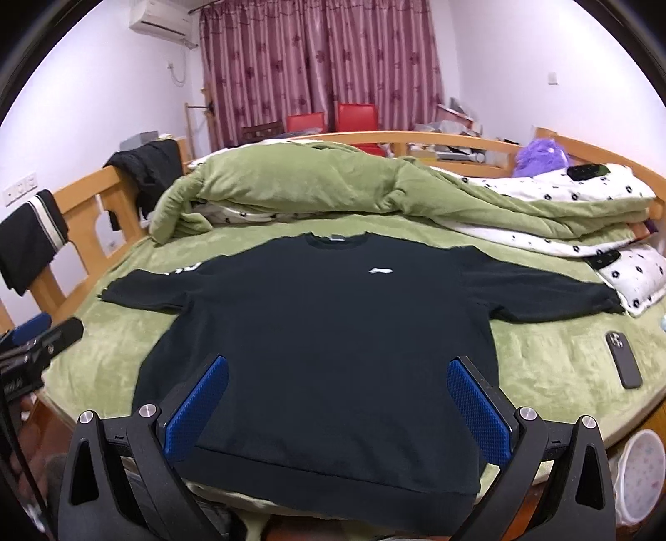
<question>From where this photo was taken, how far away is the surface at [322, 356]? Measure in cm. Number only.</question>
<answer>36.2</answer>
<question>From where this photo was taken, how far away is the surface at [239, 106]? Measure in cm. Number only.</question>
<answer>194.6</answer>
<question>From where this photo was taken, how far away is the surface at [438, 333]? Measure in cm. Number only.</question>
<answer>37.6</answer>
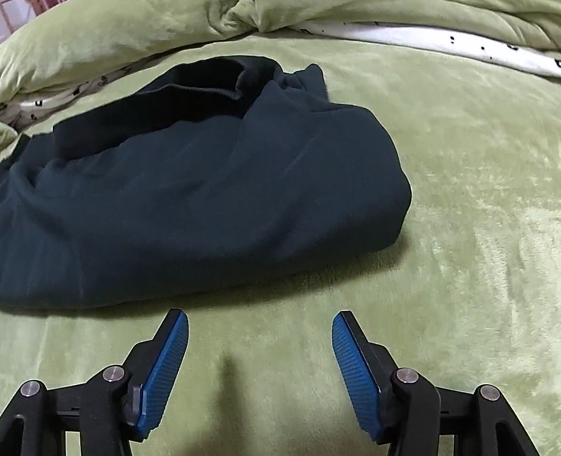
<question>From where this photo was taken, how far away is the surface at [204, 263]? Measure in cm. Number only.</question>
<answer>15.0</answer>
<question>From where this photo was taken, how far away is the surface at [411, 290]? Measure in cm. Number only.</question>
<answer>15.4</answer>
<question>From where this photo was taken, how far away is the surface at [392, 398]? Measure in cm. Number only.</question>
<answer>6.9</answer>
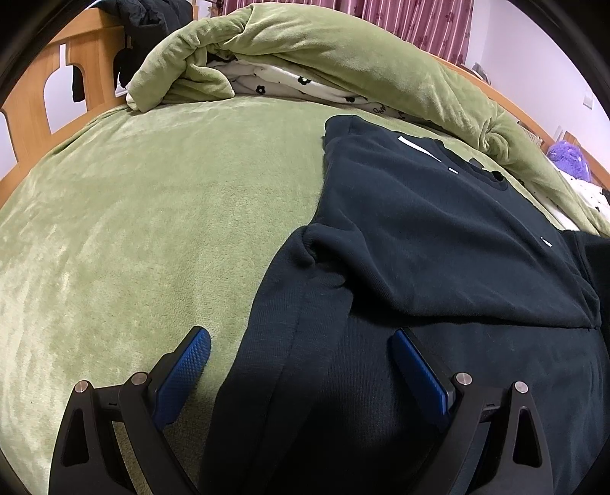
<question>From where this photo was taken, how far away is the surface at [425, 439]? Measure in cm. Number only.</question>
<answer>7.1</answer>
<question>From where this photo was taken, how far away is the surface at [217, 103]? Measure in cm. Number only.</question>
<answer>37.2</answer>
<question>From where this photo was taken, how far away is the surface at [366, 122]? Measure in cm. Number only.</question>
<answer>22.5</answer>
